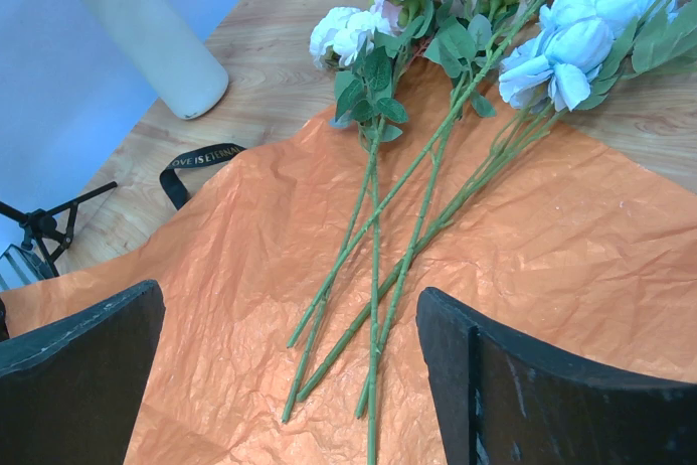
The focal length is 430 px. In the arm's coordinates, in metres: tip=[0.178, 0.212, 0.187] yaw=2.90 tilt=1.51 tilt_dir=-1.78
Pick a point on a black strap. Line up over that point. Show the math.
Black strap: at (213, 155)
Where the gripper would land: (424, 410)
Offset right in the image ≈ -0.213 m
Offset up in the image ≈ 0.329 m
Image right, in the arm's axes = (cos(yaw), sin(yaw)) = (cos(2.90), sin(2.90)) = (-0.971, 0.239)
Image up, in the arm's axes = (-sin(yaw), cos(yaw)) = (-0.239, -0.971)
Move = offset right × image right + offset up × image up = -0.213 × (-0.971, 0.239) + 0.329 × (-0.239, -0.971) = (0.128, -0.370) m
Target = tip + move = (0.178, 0.212) + (0.128, -0.370) = (0.306, -0.158) m
Distance to move = √(0.128² + (-0.370)²) = 0.392 m
Lined up to begin with (within 0.02 m)? 0.392 ≥ 0.02, so no
